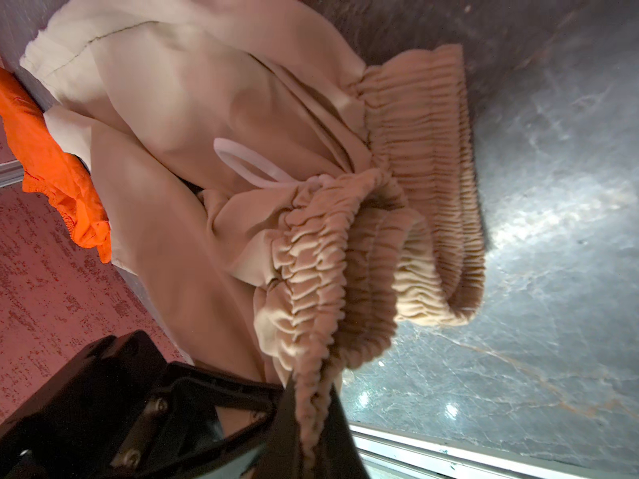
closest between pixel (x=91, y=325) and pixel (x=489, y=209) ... Pixel (x=489, y=209)
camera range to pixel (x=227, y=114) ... 14.8 cm
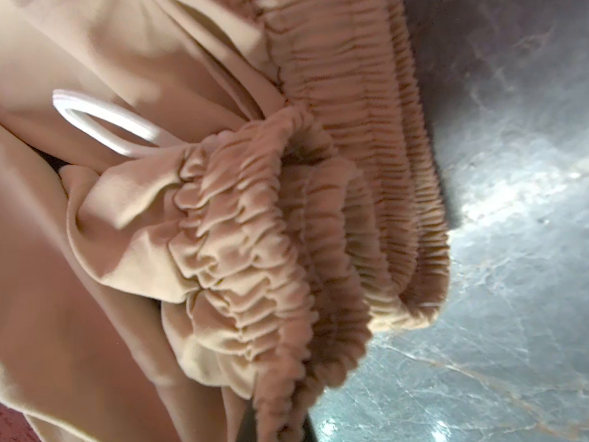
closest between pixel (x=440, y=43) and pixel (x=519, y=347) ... Pixel (x=440, y=43)
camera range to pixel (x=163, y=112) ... 13.6 cm
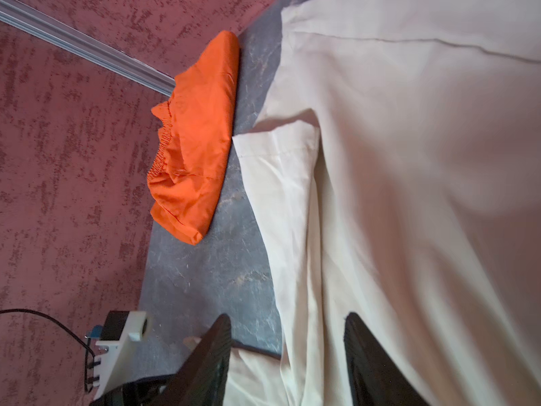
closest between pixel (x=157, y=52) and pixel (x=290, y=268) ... Pixel (x=290, y=268)
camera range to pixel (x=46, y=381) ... 52.9 cm
